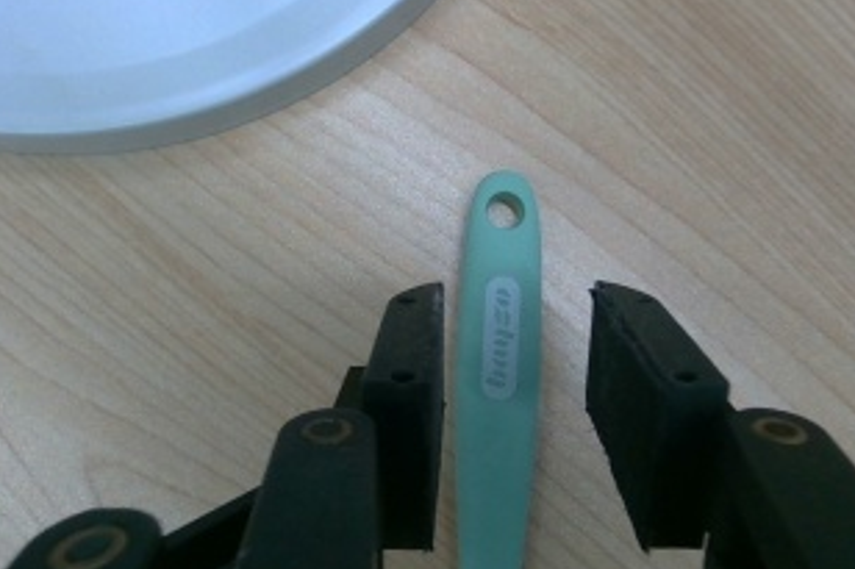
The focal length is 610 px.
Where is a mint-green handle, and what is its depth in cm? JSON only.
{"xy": [501, 320], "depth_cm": 12.7}
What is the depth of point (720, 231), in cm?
13.5
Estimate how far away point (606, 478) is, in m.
0.13
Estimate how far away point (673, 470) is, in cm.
7.6
